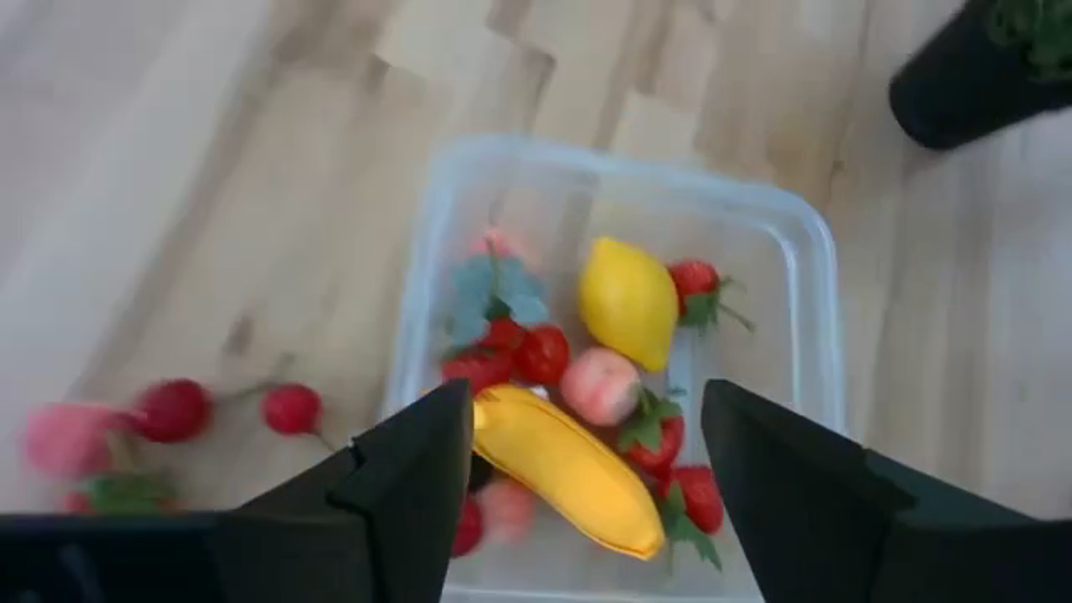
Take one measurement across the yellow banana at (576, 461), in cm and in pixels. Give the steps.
Physical size ≈ 3.2 cm
Edge pixels: (546, 502), (594, 438)
Size in the image = √((594 − 546)² + (502 − 438)²) = 80 px
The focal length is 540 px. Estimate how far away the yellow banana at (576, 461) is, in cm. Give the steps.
Depth = focal length × physical size / size in the image = 540 × 3.2 / 80 = 21.6 cm
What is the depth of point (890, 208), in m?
0.329
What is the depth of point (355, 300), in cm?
24.8
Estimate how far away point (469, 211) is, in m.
0.269
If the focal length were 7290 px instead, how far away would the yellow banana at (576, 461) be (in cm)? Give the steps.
Depth = focal length × physical size / size in the image = 7290 × 3.2 / 80 = 291.6 cm
